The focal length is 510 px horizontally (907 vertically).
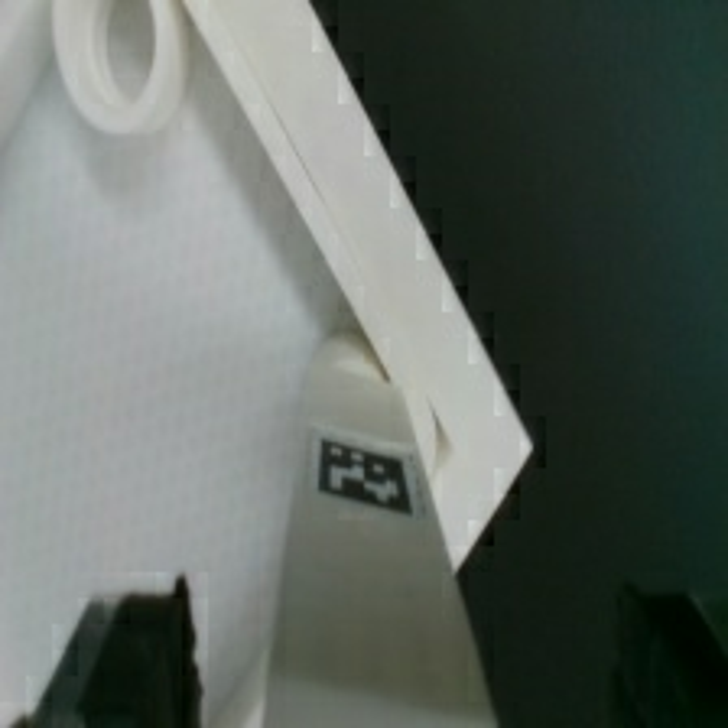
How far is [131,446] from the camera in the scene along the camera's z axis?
197mm

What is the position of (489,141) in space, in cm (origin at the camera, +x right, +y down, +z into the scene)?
(4.5, -4.6, 19.4)

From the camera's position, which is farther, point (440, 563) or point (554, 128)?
point (554, 128)

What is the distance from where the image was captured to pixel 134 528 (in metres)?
0.201

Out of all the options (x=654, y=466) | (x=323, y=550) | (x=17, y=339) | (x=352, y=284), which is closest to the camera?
(x=323, y=550)

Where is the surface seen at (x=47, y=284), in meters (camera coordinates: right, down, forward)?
(-0.117, -0.015, 0.187)

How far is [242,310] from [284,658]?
0.131 m

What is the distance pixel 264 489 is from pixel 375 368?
0.059m

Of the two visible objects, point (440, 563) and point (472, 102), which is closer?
point (440, 563)

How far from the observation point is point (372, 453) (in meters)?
0.127

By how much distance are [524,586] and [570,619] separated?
0.023m

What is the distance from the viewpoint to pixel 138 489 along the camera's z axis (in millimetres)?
199

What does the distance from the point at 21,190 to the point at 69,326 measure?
0.031 meters

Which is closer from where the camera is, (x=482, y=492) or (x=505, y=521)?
(x=482, y=492)

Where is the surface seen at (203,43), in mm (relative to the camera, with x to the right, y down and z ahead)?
(-58, -62, 180)

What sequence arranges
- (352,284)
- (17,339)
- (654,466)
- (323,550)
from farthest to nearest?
(654,466)
(17,339)
(352,284)
(323,550)

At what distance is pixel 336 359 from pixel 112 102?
8.8 centimetres

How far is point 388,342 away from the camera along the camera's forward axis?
0.172 meters

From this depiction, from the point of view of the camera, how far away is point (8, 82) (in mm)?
170

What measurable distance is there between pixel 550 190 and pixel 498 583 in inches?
3.69

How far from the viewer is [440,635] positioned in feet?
0.266

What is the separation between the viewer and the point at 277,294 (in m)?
0.194

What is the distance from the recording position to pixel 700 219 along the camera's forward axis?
205mm
